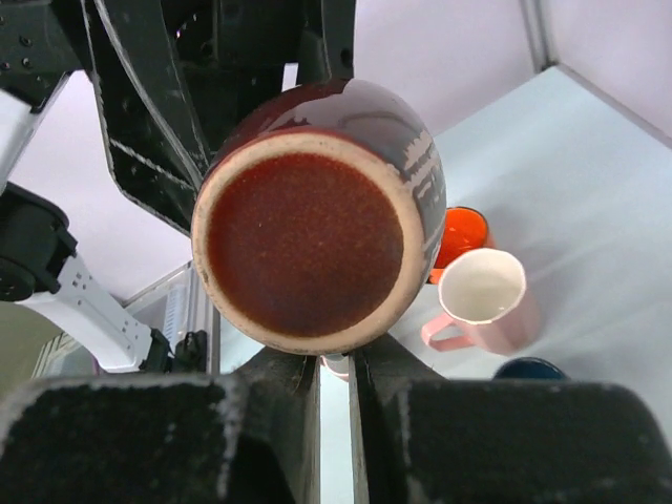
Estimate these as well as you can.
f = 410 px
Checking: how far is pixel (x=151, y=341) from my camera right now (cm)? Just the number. 59.8
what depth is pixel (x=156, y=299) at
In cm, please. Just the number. 89.7
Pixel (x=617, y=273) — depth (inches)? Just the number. 17.4
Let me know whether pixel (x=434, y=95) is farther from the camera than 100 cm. no
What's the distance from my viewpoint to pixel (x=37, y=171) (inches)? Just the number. 27.6
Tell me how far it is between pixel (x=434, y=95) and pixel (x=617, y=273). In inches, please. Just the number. 17.4
